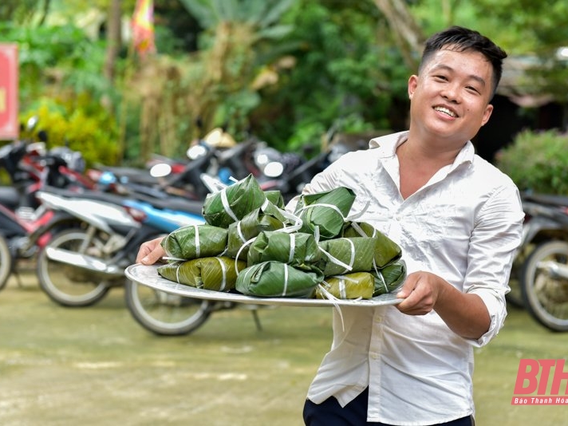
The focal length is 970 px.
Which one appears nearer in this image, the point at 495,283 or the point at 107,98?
the point at 495,283

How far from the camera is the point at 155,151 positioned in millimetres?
13974

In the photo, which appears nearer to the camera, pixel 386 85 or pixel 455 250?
pixel 455 250

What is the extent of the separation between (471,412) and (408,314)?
40 centimetres

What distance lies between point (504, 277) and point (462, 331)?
0.53ft

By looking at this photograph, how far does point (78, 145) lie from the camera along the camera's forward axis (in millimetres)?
12269

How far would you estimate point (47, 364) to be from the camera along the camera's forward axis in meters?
5.92

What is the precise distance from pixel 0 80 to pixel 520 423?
7.91m

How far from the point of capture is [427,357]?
218 cm

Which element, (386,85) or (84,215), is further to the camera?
(386,85)

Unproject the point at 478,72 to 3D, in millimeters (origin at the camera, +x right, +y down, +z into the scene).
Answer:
(429, -309, 2143)

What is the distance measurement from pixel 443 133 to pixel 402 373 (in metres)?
0.54

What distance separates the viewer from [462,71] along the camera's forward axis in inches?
83.9

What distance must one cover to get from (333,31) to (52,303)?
948 centimetres

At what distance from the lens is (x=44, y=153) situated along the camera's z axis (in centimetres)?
890

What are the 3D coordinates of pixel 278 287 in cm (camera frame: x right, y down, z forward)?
(-1, 14, 183)

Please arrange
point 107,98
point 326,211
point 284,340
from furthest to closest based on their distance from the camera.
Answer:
point 107,98
point 284,340
point 326,211

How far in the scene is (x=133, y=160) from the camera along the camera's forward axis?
47.4 feet

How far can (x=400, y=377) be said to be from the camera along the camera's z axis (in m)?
2.18

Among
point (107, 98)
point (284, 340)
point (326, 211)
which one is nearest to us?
point (326, 211)

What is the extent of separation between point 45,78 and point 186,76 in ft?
9.18

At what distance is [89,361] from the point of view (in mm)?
5990

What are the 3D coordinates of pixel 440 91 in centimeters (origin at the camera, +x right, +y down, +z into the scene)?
(34, -27, 212)
